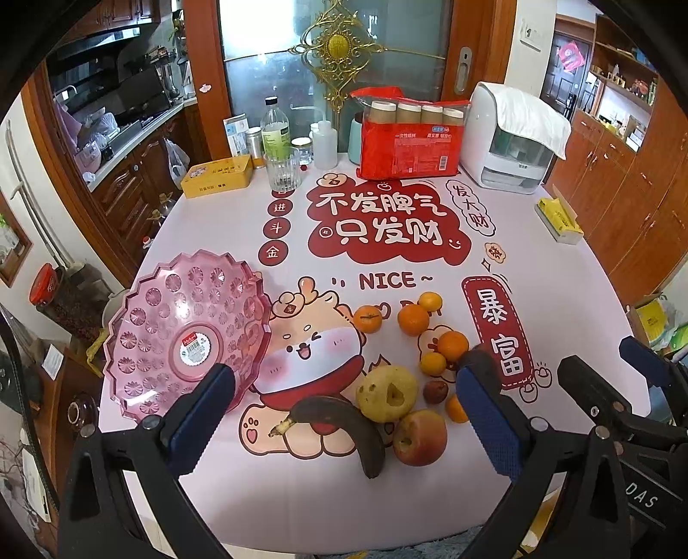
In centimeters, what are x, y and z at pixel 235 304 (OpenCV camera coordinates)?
(-15.5, 1.8, 36.3)

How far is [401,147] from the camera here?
0.537 m

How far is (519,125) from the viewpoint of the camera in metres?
0.425

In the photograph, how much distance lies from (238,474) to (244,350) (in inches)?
6.53

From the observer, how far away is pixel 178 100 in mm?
1424

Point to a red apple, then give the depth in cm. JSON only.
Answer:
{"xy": [419, 437], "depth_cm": 23.5}

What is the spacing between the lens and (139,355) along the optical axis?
307 mm

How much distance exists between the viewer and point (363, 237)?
488 mm

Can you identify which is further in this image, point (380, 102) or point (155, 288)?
point (380, 102)

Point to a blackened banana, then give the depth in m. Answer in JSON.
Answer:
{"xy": [344, 417], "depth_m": 0.280}

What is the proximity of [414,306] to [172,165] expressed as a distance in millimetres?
1867

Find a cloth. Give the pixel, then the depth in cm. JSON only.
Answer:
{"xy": [526, 113], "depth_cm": 41.1}

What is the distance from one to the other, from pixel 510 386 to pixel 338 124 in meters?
0.751

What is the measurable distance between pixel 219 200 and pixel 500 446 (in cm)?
67.2

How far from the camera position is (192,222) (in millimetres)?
522

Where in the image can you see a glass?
(283, 172)

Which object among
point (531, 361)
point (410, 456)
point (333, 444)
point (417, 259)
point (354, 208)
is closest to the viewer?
point (410, 456)

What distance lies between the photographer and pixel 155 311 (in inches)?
13.84

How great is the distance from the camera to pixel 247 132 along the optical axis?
568mm

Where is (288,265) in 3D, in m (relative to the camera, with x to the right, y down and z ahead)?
(-0.093, -0.044, 0.446)

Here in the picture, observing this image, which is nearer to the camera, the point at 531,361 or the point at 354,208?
the point at 531,361

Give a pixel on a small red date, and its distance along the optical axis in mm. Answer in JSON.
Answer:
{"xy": [435, 391], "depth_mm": 300}

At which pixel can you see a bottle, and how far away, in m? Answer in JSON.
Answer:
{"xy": [275, 133], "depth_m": 0.555}
